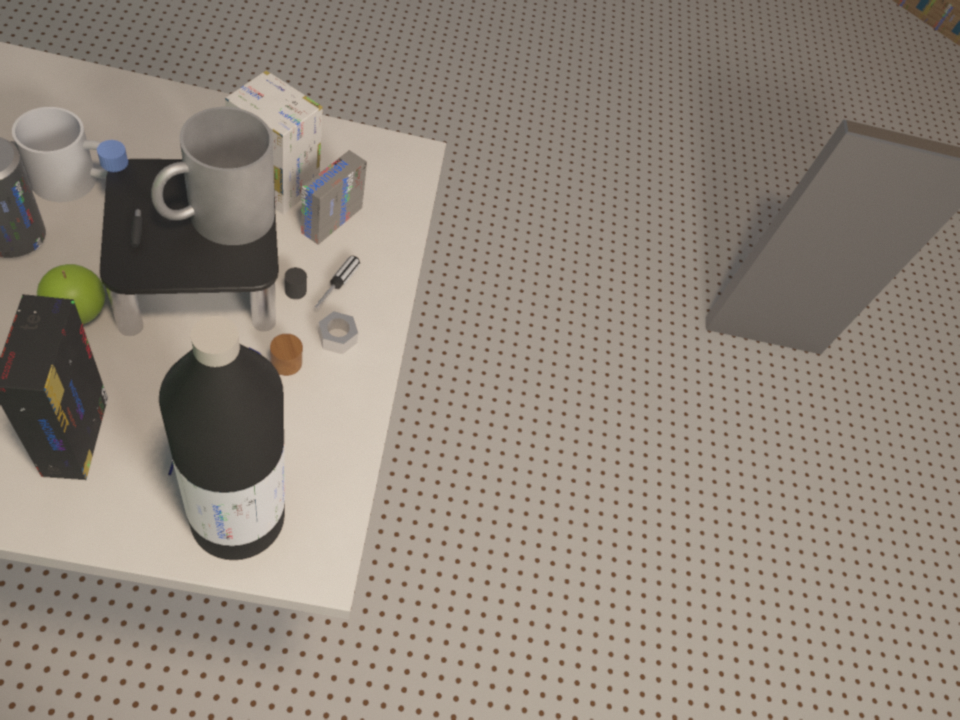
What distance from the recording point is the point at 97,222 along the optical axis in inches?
38.35

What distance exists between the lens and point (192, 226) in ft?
2.915

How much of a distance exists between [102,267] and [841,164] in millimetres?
1494

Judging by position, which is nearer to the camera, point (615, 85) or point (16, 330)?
point (16, 330)

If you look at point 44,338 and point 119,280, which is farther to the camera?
point 119,280

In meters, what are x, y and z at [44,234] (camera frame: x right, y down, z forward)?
(-0.475, -0.137, 0.942)

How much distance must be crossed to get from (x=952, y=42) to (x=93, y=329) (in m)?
3.464

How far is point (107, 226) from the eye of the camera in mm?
869

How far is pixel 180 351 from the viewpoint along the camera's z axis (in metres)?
0.906

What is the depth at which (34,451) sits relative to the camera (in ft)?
2.504

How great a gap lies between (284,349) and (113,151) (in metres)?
0.273

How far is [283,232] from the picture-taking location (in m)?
1.015

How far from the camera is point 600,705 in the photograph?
1.728 meters

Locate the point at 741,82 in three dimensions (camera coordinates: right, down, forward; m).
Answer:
(0.883, -0.937, 2.916)

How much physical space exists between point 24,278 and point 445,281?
4.507 feet

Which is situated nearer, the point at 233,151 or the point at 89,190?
the point at 233,151

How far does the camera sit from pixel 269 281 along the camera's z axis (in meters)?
0.870
